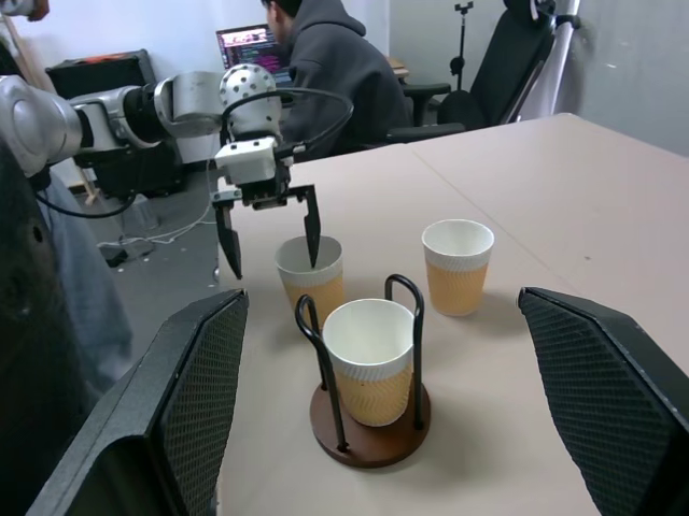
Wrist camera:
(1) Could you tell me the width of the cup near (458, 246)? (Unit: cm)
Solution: 5.9cm
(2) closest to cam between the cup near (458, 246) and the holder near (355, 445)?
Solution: The holder
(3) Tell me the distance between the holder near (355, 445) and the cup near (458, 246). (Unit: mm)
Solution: 235mm
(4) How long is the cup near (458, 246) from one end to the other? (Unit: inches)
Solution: 4.0in
